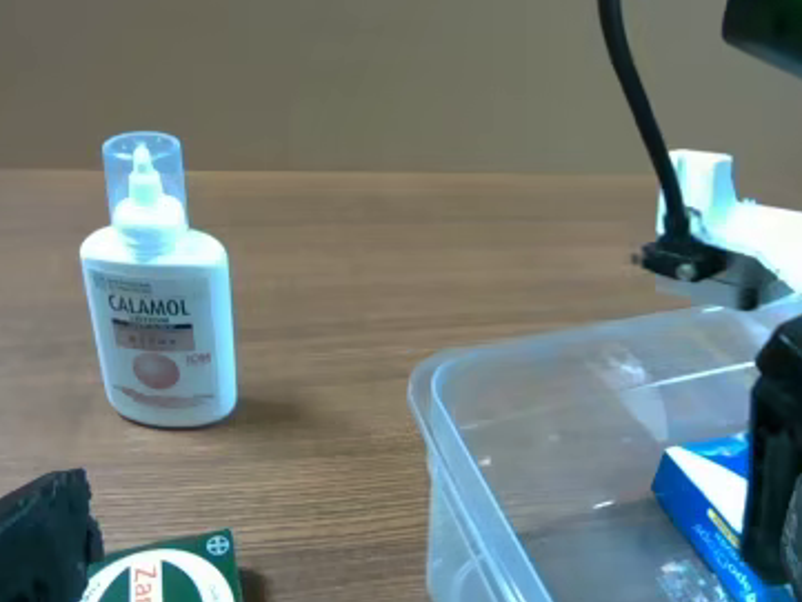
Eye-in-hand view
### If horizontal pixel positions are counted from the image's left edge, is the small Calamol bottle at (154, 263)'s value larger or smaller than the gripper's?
Smaller

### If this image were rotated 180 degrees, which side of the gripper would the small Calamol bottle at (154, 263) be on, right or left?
Right

